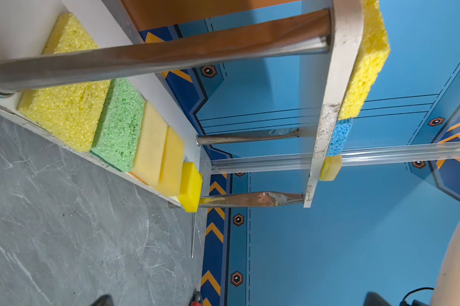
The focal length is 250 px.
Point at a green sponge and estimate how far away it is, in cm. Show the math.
Position in the image: (122, 115)
Edges: (110, 164), (132, 85)
Span in pixels = √((132 − 110)² + (164 − 85)²) = 82 px
Physical span ≈ 11.6 cm
Distance from the camera = focal length × physical span ÷ span in pixels = 250 × 11.6 ÷ 82 = 35.4 cm
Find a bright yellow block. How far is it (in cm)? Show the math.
Position in the image: (169, 180)
Edges: (166, 196), (178, 135)
Span in pixels = √((178 − 166)² + (196 − 135)²) = 62 px
Physical span ≈ 11.3 cm
Distance from the camera = focal length × physical span ÷ span in pixels = 250 × 11.3 ÷ 62 = 45.6 cm
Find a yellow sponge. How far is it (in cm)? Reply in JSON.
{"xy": [64, 108], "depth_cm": 25.9}
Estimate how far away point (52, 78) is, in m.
0.196
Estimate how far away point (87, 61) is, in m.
0.189
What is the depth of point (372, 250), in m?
0.841
